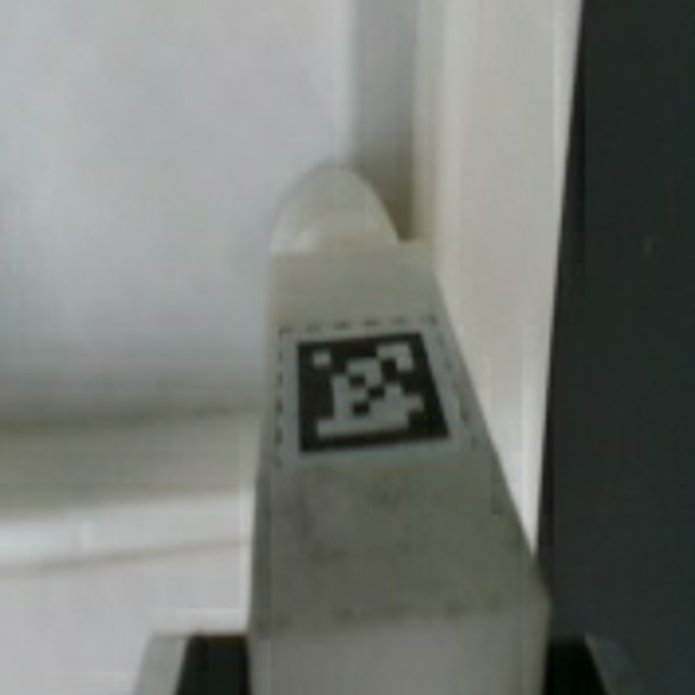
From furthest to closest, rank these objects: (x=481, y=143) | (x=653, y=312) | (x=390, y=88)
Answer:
1. (x=653, y=312)
2. (x=390, y=88)
3. (x=481, y=143)

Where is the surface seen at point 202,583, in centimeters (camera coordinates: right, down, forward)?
(-3.3, 3.0, 14.2)

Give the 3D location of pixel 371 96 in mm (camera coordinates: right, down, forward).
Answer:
(6, -34, 148)

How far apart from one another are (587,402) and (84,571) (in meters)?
0.132

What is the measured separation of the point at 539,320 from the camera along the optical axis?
13.6 centimetres

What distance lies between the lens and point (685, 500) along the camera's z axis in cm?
18.6

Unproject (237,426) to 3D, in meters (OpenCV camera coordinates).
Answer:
(-0.029, 0.011, 0.161)

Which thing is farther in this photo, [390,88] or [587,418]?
[587,418]

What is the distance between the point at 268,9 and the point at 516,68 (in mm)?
56

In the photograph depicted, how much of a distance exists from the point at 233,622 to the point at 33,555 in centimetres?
4.5

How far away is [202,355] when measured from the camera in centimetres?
15.6

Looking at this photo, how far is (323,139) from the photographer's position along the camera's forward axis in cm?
14.9

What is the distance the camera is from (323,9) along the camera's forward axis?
143mm

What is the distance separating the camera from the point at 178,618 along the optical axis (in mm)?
142

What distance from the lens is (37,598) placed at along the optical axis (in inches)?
5.44

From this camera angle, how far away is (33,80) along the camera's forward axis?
13.9cm

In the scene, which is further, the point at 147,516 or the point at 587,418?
the point at 587,418

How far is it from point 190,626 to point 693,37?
0.483 ft

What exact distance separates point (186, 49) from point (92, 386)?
5.3 centimetres

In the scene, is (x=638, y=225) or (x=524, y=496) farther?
(x=638, y=225)

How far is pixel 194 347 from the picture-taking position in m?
0.156

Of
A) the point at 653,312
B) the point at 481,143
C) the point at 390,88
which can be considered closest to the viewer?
the point at 481,143
